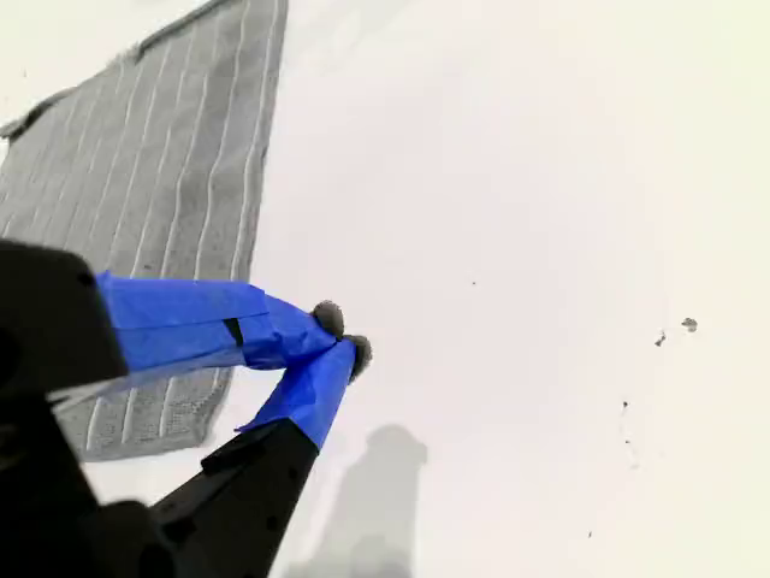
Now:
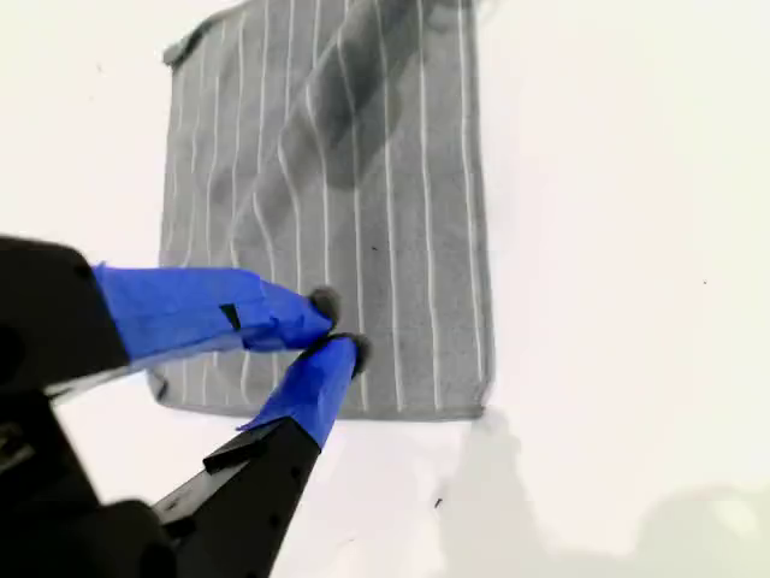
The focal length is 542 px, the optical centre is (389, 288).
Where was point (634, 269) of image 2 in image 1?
[416, 251]
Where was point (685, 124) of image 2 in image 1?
[484, 116]
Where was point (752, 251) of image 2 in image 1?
[522, 234]
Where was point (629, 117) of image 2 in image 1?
[440, 109]
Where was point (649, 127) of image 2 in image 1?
[454, 118]
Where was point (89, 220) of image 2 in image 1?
out of view
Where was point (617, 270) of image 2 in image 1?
[401, 252]
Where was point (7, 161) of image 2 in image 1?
out of view
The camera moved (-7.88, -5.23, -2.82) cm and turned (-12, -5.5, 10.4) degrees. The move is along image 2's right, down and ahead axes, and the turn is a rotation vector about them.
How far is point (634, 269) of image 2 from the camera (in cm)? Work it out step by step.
In image 1: (416, 251)
Lens distortion: small
Without the rotation = (416, 251) rotated by (12, 5.5, -10.4) degrees = (452, 124)
Shift in x = 452 - 634 = -182 px
Pixels from centre = 452 - 389 = 63 px
Depth = (focal length * move right - pixels from centre * move ahead) / shift = (542 * (-7.88) - 63 * (-2.82)) / (-182) = (-4270.96 - (-177.66)) / (-182) = -4093.3 / (-182) = 22.5 cm
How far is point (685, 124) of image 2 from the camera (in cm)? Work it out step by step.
In image 1: (484, 116)
Lens distortion: small
Without the rotation = (484, 116) rotated by (12, 5.5, -10.4) degrees = (503, -47)
Shift in x = 503 - 685 = -182 px
Pixels from centre = 503 - 389 = 114 px
Depth = (focal length * move right - pixels from centre * move ahead) / shift = (542 * (-7.88) - 114 * (-2.82)) / (-182) = (-4270.96 - (-321.48)) / (-182) = -3949.48 / (-182) = 21.7 cm
